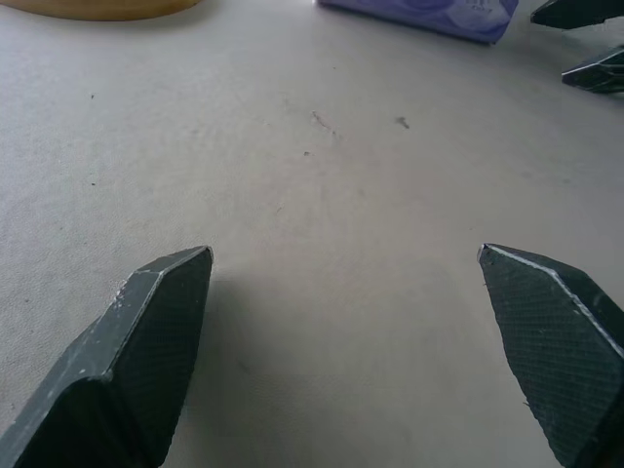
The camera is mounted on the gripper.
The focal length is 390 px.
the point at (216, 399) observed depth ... 8.5 centimeters
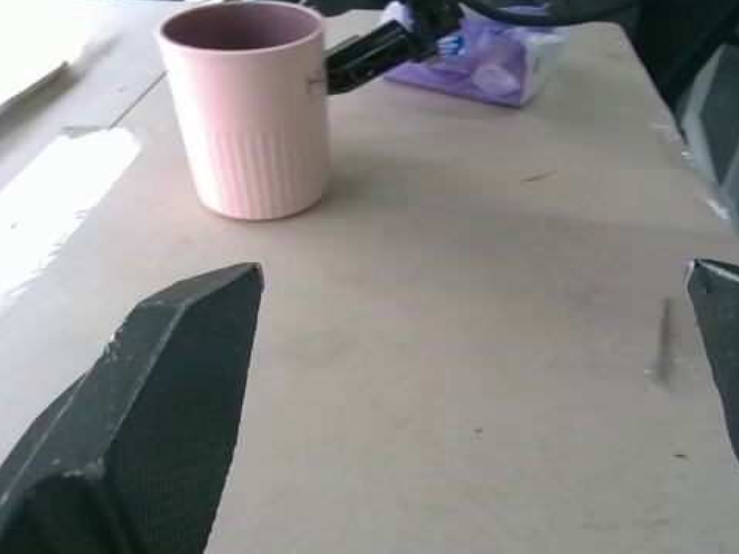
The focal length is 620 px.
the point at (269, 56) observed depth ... 28.2 centimeters
